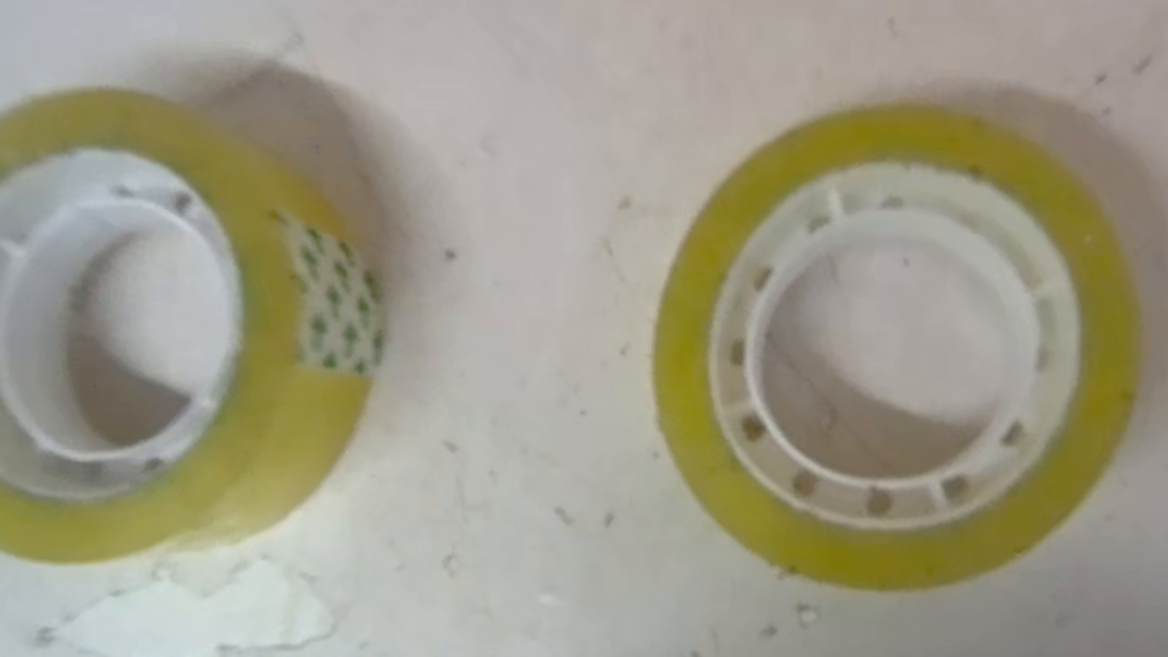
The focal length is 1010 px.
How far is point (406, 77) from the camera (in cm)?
12.5
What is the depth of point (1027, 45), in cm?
11.8
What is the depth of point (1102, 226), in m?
0.099
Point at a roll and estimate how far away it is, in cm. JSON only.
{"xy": [128, 346], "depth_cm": 12.5}
